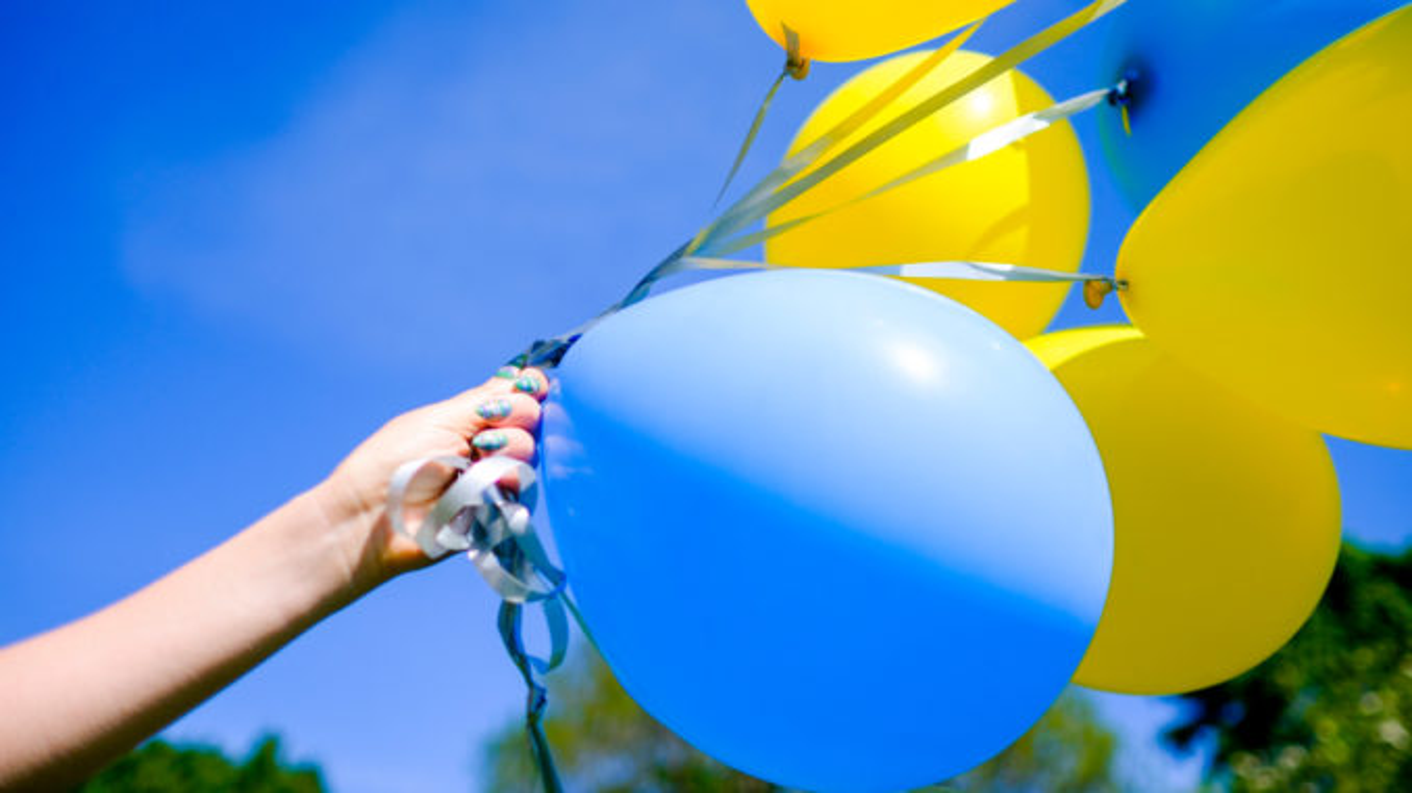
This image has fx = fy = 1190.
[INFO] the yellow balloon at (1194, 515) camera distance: 786 millimetres
